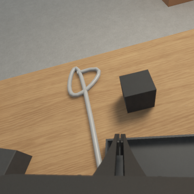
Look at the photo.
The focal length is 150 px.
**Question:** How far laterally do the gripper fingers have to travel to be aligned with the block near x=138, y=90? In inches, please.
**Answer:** Right: 0.7 in.

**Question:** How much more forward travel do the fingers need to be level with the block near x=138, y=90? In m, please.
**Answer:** 0.019 m.

